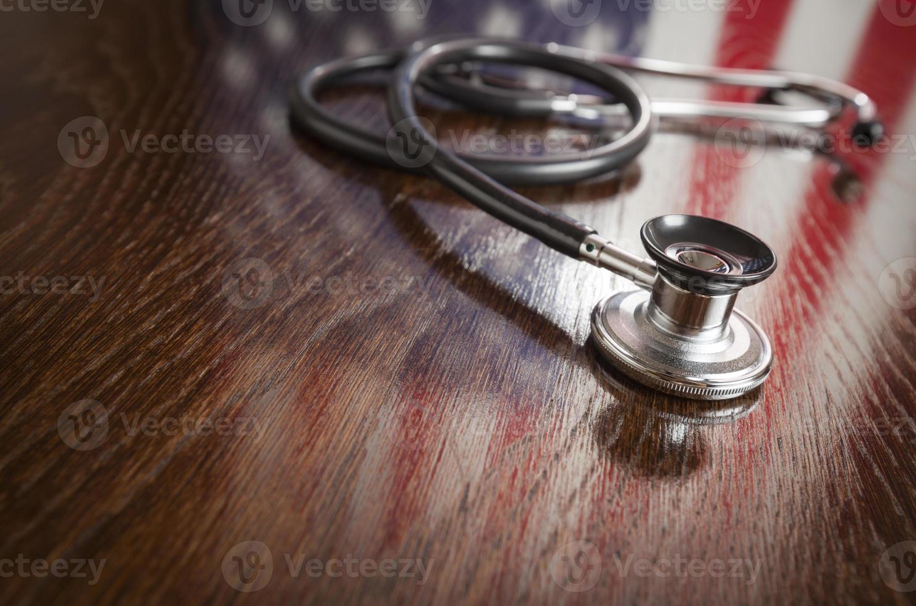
what is distance of the stethoscope chest piece at pixel (691,311) to the camera
In inches, please.
10.1 inches

Work out how far the black stethoscope tubing at pixel (481,168) is from the stethoscope chest piece at pixel (691,311). In inches, please.
3.9 inches

How far off is the black stethoscope tubing at pixel (481,168) from whoever took this picture in inches?
12.9 inches

depth check: point (580,515) vs point (81,210), which is farther
point (81,210)

Please report the distance between the lens and point (847,435). In inches, please.
9.6 inches

Point (81,210) from point (290,392), distance in inches?
4.1 inches

